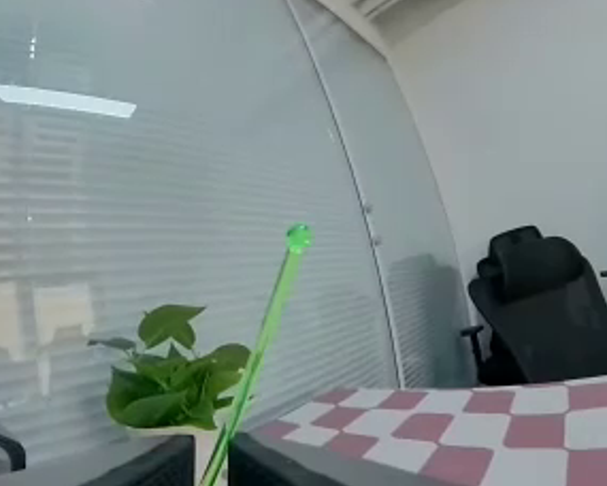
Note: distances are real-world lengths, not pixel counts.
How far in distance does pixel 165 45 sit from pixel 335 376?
839 mm

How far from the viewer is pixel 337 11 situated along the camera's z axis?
1643 mm

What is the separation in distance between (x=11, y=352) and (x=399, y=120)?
6.116 ft

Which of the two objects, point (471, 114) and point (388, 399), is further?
point (471, 114)

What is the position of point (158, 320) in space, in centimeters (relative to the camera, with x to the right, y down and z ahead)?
(-15.4, 8.4, 31.6)

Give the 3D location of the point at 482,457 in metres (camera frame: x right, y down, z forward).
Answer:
(0.192, 0.205, 0.282)

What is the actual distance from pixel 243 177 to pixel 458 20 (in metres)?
2.237

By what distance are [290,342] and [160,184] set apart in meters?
0.396

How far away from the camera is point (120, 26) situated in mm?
539

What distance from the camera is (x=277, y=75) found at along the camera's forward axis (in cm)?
92.6

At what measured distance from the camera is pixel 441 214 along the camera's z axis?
1.823 metres

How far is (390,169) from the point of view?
1.368 metres

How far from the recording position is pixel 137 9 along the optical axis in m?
0.588

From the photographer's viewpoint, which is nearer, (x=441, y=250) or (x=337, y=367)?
(x=337, y=367)

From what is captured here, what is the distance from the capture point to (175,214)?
0.515 metres

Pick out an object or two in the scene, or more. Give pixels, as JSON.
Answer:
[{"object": "thin green star stick", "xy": [275, 305]}]

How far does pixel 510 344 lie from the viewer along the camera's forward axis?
37.34 inches

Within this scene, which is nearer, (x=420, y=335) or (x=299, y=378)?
(x=299, y=378)
